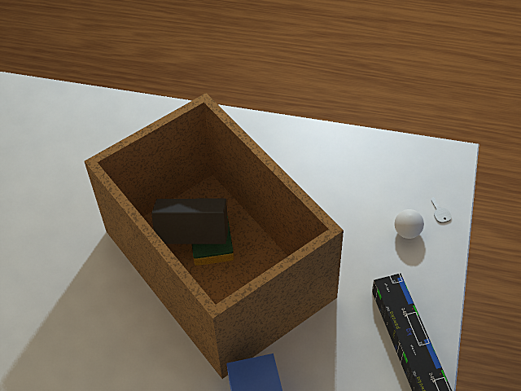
Compute the depth of the key at <440, 213> in camera coordinates.
~1.26 m

Of pixel <256, 45> and the ball at <409, 223>, which lies nearer to the camera?
the ball at <409, 223>

Camera-to-block at <190, 221> range?
~1.17 m

Work out which of pixel <169, 168> and pixel <208, 342> is closer to the camera.
pixel <208, 342>

From this vantage point, how far off is pixel <436, 376>?
~1.07 m

If I'm looking through this camera, how far away is pixel <53, 239>?
~1.25 m

